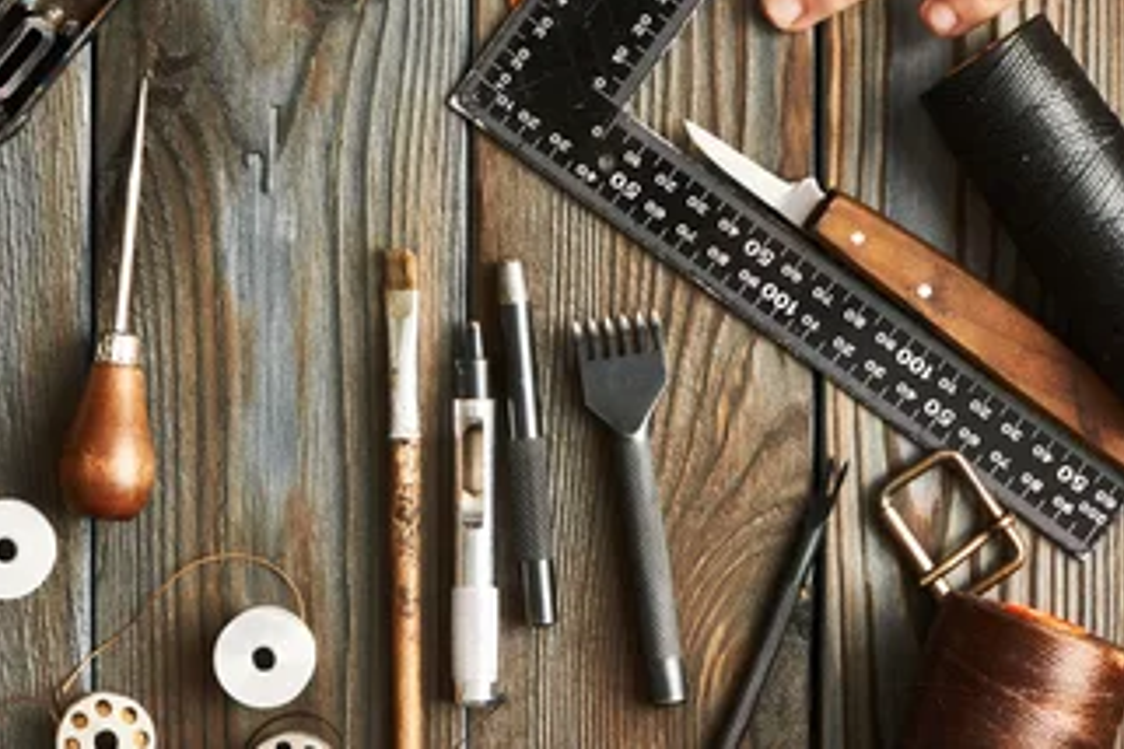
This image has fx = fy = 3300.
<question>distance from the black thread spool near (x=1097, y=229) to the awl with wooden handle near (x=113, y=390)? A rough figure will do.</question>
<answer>The distance is about 0.25 metres.</answer>
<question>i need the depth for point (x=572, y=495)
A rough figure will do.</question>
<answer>About 0.87 metres from the camera.</answer>
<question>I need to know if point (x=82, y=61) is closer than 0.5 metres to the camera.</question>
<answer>nope</answer>
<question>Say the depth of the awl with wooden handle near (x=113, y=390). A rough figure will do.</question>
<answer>The camera is 0.84 metres from the awl with wooden handle near (x=113, y=390).</answer>
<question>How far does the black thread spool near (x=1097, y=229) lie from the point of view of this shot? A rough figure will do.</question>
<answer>That's 0.84 metres.</answer>
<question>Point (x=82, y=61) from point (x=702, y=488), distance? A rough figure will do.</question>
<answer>Straight line: 0.20 metres.</answer>
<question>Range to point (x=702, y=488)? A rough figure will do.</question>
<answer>The depth is 0.87 metres.</answer>
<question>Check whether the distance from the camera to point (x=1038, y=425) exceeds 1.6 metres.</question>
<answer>nope</answer>
